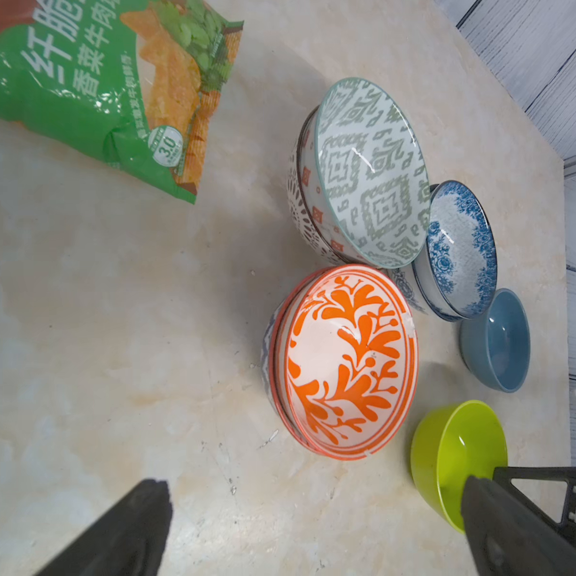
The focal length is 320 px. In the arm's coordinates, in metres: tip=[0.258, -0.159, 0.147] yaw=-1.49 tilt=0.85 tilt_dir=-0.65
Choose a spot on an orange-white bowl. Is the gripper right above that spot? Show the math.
Orange-white bowl: pixel (347, 358)
Going straight down, the gripper lands at: (172, 412)
Gap right in the picture ≈ 0.118 m
Gap up in the picture ≈ 0.030 m
Picture right, in the arm's axes = (cos(yaw), sin(yaw)) = (cos(-1.49), sin(-1.49)) = (0.081, -0.997)
Picture up, in the arm's axes = (-sin(yaw), cos(yaw)) = (0.997, 0.081)
Move = gap right × picture right + gap up × picture up = 0.118 × (0.081, -0.997) + 0.030 × (0.997, 0.081) = (0.039, -0.115) m
New position = tip + move = (0.258, -0.159) + (0.039, -0.115) = (0.297, -0.274) m
Length of the move = √(0.039² + (-0.115)²) = 0.121 m
Lined up (within 0.02 m)? 0.121 ≥ 0.02, so no
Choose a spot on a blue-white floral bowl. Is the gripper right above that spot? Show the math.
Blue-white floral bowl: pixel (462, 250)
Going straight down, the gripper lands at: (172, 412)
Gap right in the picture ≈ 0.259 m
Gap up in the picture ≈ 0.128 m
Picture right, in the arm's axes = (cos(yaw), sin(yaw)) = (cos(-1.49), sin(-1.49)) = (0.081, -0.997)
Picture up, in the arm's axes = (-sin(yaw), cos(yaw)) = (0.997, 0.081)
Move = gap right × picture right + gap up × picture up = 0.259 × (0.081, -0.997) + 0.128 × (0.997, 0.081) = (0.149, -0.248) m
New position = tip + move = (0.258, -0.159) + (0.149, -0.248) = (0.407, -0.407) m
Length of the move = √(0.149² + (-0.248)²) = 0.289 m
Lined up (within 0.02 m)? 0.289 ≥ 0.02, so no
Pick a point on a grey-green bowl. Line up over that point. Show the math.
Grey-green bowl: pixel (372, 169)
Going straight down, the gripper lands at: (172, 412)
Gap right in the picture ≈ 0.136 m
Gap up in the picture ≈ 0.174 m
Picture right, in the arm's axes = (cos(yaw), sin(yaw)) = (cos(-1.49), sin(-1.49)) = (0.081, -0.997)
Picture up, in the arm's axes = (-sin(yaw), cos(yaw)) = (0.997, 0.081)
Move = gap right × picture right + gap up × picture up = 0.136 × (0.081, -0.997) + 0.174 × (0.997, 0.081) = (0.184, -0.121) m
New position = tip + move = (0.258, -0.159) + (0.184, -0.121) = (0.442, -0.280) m
Length of the move = √(0.184² + (-0.121)²) = 0.220 m
Lined up to begin with (within 0.02 m)? 0.220 ≥ 0.02, so no
